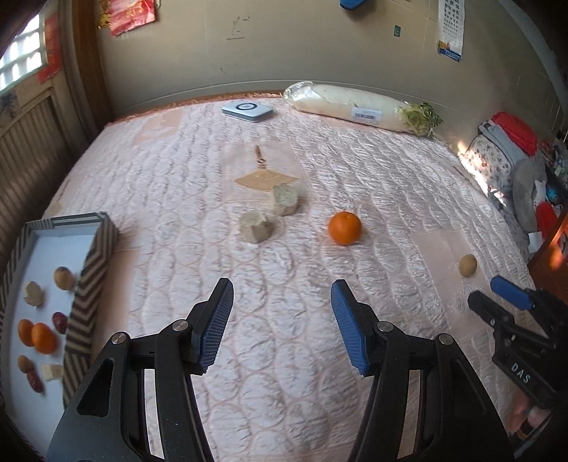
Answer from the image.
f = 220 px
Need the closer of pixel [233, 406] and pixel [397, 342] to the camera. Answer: pixel [397, 342]
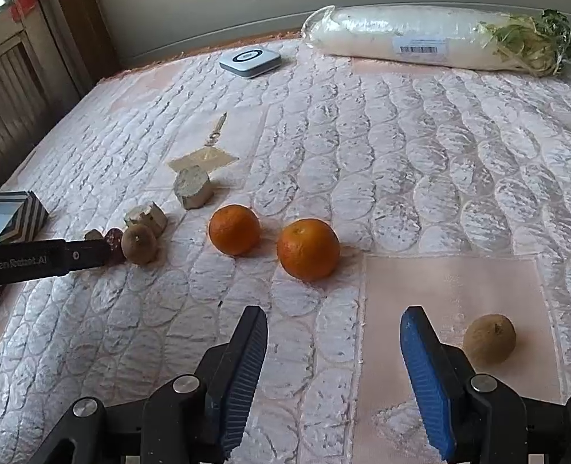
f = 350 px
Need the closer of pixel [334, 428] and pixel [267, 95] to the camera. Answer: pixel [334, 428]
